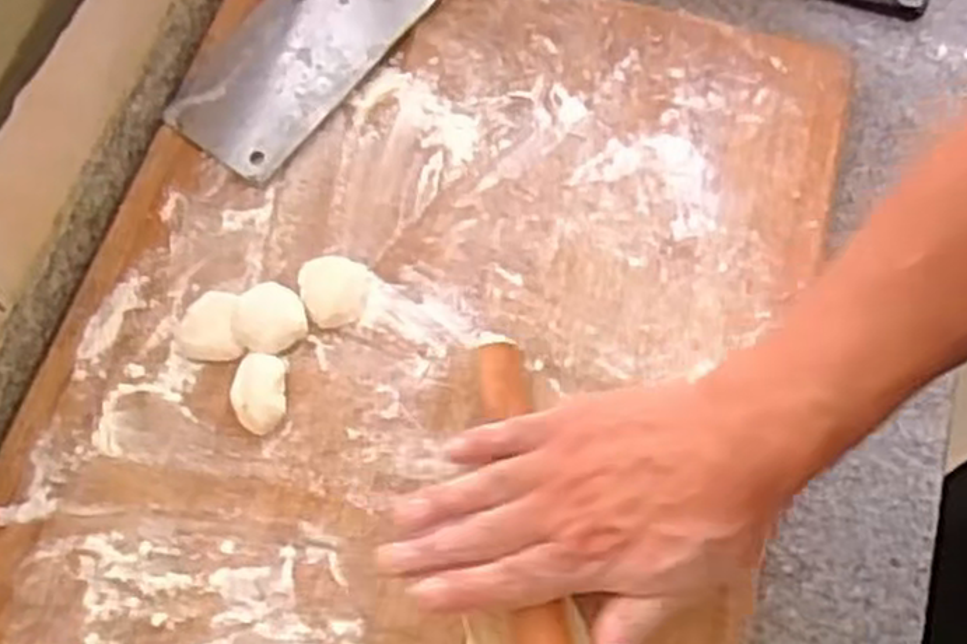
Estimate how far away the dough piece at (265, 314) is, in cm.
56.8
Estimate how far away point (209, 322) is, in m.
0.561
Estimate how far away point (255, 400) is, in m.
0.547
